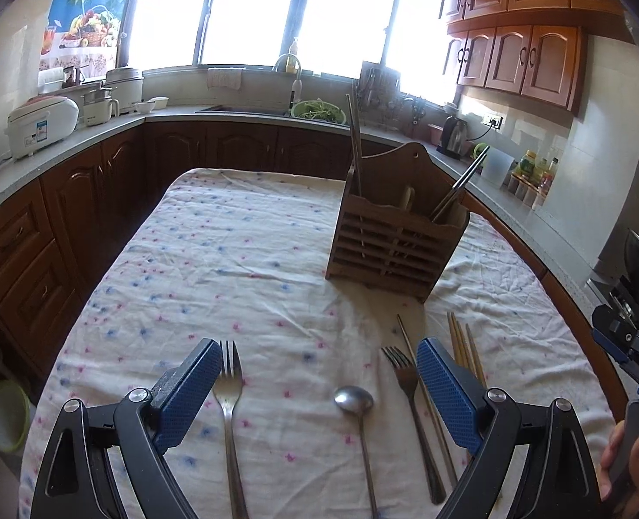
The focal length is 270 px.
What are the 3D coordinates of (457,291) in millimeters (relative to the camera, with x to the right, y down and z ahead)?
(215, 49, 378)

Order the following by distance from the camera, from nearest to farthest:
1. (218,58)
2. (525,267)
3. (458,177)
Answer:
1. (525,267)
2. (458,177)
3. (218,58)

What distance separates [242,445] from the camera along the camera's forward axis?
0.163 meters

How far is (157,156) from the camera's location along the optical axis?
1136 mm

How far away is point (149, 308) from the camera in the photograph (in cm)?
24.5

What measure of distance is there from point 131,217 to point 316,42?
5.303 feet

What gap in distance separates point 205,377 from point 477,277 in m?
0.463

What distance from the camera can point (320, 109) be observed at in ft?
4.428

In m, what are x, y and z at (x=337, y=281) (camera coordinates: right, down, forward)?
(0.023, 0.028, 0.345)

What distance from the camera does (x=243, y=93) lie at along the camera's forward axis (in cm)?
144.3

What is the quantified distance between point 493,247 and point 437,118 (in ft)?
4.784

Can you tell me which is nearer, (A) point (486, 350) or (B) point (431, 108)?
(A) point (486, 350)

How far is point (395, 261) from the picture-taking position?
314 mm

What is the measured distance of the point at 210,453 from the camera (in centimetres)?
15.1

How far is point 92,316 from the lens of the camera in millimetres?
212

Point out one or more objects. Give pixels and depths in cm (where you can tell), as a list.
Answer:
- wooden utensil holder [394,242]: 30.1 cm
- spoon [354,401]: 21.3 cm
- fork [229,399]: 19.3 cm
- metal chopstick [411,351]
- tablecloth [242,251]: 35.7 cm
- wooden chopsticks [459,338]: 29.5 cm

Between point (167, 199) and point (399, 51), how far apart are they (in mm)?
1940

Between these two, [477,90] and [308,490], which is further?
[477,90]
